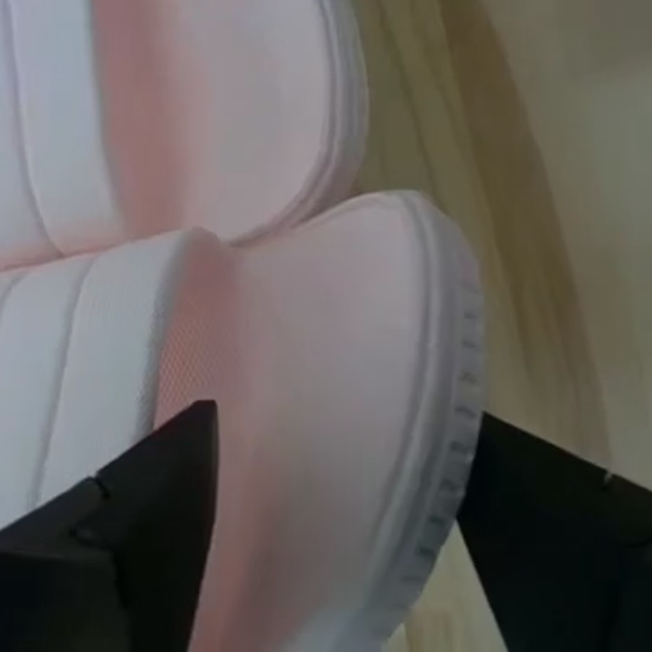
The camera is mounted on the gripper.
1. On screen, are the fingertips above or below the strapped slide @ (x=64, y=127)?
below
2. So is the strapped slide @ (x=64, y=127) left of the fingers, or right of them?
left
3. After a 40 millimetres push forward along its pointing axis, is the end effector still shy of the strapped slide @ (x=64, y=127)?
yes
